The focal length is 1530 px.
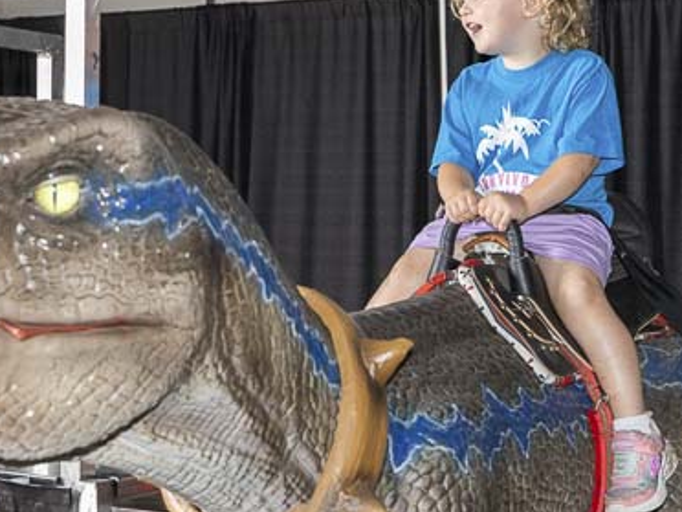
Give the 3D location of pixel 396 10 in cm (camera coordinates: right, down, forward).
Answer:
(22, -98, 624)

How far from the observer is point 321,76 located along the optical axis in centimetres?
639

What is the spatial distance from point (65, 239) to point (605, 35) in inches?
195

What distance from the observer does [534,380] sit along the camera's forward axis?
1.66m

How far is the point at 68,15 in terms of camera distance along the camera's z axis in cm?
241

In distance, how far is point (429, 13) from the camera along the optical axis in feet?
20.2

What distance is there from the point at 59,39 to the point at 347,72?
3465 millimetres

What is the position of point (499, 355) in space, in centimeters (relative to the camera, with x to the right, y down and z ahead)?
(17, 10, 163)

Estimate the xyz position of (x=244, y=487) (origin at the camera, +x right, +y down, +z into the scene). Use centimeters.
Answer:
(-8, 20, 129)

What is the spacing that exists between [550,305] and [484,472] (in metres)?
0.39

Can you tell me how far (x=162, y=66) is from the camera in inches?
269

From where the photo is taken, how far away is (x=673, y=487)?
1.78 metres

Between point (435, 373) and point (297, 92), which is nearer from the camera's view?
point (435, 373)

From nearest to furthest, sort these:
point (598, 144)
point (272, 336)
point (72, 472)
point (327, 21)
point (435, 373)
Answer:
point (272, 336) < point (435, 373) < point (598, 144) < point (72, 472) < point (327, 21)

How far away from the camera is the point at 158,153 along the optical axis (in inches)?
45.0

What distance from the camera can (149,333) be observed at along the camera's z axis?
44.5 inches

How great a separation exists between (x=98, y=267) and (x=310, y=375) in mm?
278

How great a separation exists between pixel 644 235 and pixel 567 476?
2.15 ft

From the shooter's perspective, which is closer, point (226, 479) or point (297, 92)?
point (226, 479)

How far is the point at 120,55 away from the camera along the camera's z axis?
692cm

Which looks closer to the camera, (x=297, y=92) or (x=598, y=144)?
(x=598, y=144)

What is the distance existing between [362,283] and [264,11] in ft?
4.04

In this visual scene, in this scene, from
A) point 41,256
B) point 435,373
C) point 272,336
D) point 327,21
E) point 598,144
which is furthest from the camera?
point 327,21
